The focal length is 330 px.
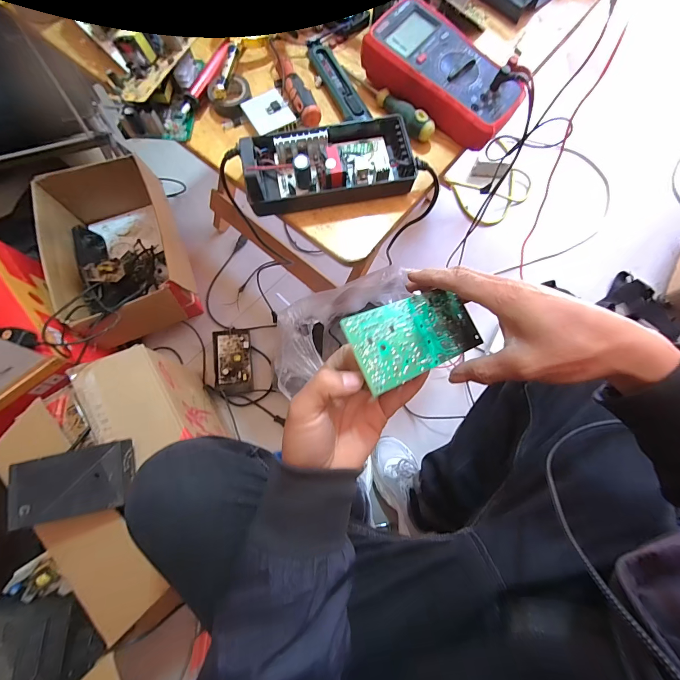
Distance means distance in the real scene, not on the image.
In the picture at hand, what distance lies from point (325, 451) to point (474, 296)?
0.582ft

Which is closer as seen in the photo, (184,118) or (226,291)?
(184,118)

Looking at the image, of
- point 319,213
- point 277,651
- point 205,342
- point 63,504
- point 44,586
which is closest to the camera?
point 277,651

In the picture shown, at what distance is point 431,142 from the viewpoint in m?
0.394

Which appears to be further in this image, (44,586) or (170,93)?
(44,586)

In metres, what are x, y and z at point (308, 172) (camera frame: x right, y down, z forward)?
(-0.033, -0.176, 0.352)

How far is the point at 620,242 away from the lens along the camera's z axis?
97.2 centimetres

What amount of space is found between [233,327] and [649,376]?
822 mm

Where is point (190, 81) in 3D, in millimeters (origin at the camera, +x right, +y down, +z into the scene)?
(-177, -306, 395)

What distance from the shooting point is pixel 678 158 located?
104.5 cm

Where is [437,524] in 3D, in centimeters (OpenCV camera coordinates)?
(17.7, 33.4, 60.3)

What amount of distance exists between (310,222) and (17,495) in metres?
0.564

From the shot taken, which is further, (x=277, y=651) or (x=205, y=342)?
(x=205, y=342)

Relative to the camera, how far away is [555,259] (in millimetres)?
1040

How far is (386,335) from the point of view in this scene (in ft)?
0.926

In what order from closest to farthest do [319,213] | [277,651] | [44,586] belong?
[277,651]
[319,213]
[44,586]

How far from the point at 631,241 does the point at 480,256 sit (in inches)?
16.49

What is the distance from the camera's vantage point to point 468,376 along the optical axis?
292 millimetres

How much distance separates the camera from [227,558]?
0.292 meters

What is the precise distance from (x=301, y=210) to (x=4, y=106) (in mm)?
1093

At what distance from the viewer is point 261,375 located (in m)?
0.886

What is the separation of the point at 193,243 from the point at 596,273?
4.043 ft

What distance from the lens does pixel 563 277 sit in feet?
3.303
